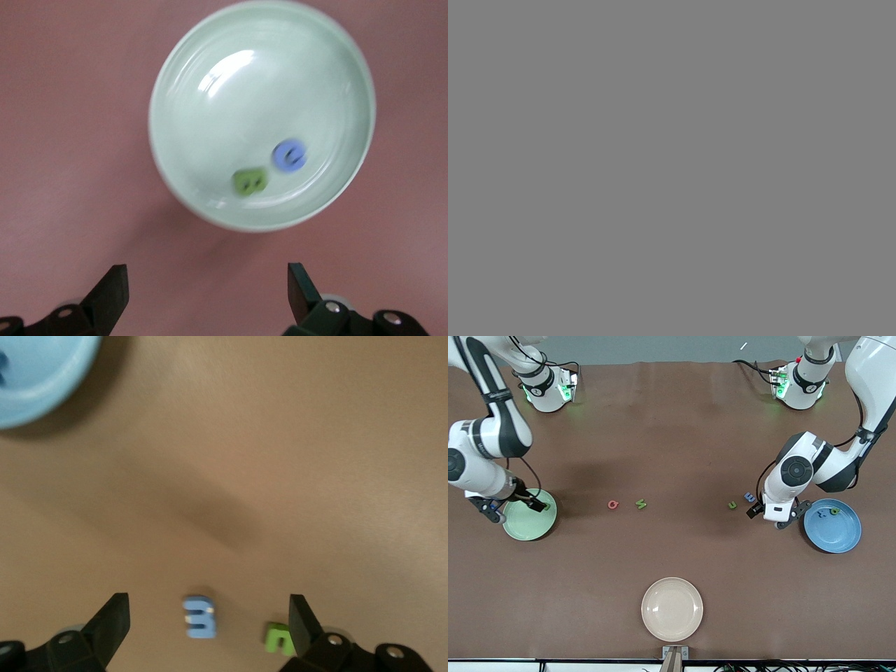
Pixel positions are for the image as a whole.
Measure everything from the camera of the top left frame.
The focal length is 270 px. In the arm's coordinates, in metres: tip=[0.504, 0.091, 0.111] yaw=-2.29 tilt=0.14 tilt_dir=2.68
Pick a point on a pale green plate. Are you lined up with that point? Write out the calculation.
Pale green plate: at (181, 84)
Spot straight below the gripper: (209, 208)
Gap right in the picture ≈ -0.022 m
Gap up in the picture ≈ 0.112 m
Picture right, in the arm's axes = (cos(yaw), sin(yaw)) = (cos(-2.29), sin(-2.29)) = (-0.659, -0.752)
Picture up, in the arm's axes = (-sin(yaw), cos(yaw)) = (0.752, -0.659)
Move = gap right * picture right + gap up * picture up = -0.022 * (-0.659, -0.752) + 0.112 * (0.752, -0.659) = (0.099, -0.057) m
Target = tip + move = (0.504, 0.091) + (0.099, -0.057) = (0.603, 0.034) m
Distance to move = sqrt(0.099^2 + (-0.057)^2) = 0.114 m
Lined up (within 0.02 m)? 0.114 >= 0.02, so no
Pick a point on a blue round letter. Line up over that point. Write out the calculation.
Blue round letter: at (289, 154)
Spot straight below the gripper: (209, 208)
Gap right in the picture ≈ 0.077 m
Gap up in the picture ≈ 0.047 m
Picture right, in the arm's axes = (cos(yaw), sin(yaw)) = (cos(-2.29), sin(-2.29)) = (-0.659, -0.752)
Picture up, in the arm's axes = (-sin(yaw), cos(yaw)) = (0.752, -0.659)
Move = gap right * picture right + gap up * picture up = 0.077 * (-0.659, -0.752) + 0.047 * (0.752, -0.659) = (-0.015, -0.089) m
Target = tip + move = (0.504, 0.091) + (-0.015, -0.089) = (0.489, 0.002) m
Distance to move = sqrt((-0.015)^2 + (-0.089)^2) = 0.090 m
Lined up before moving (within 0.02 m)? 0.090 >= 0.02, so no
